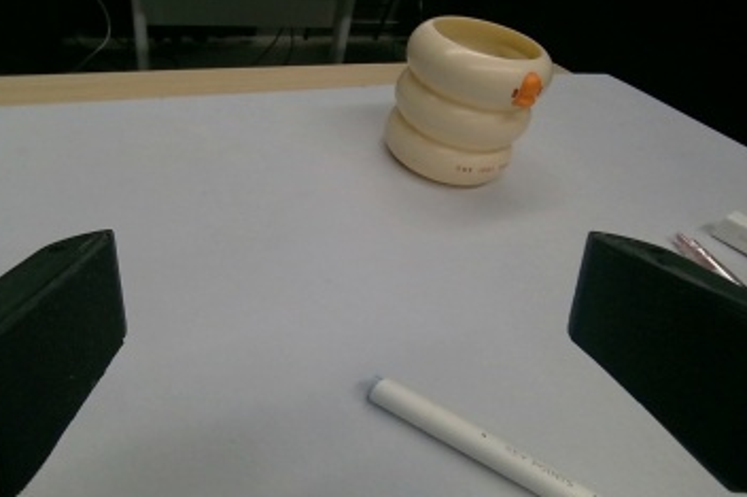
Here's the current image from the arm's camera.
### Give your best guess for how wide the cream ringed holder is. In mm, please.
98

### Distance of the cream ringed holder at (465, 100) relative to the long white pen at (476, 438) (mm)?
214

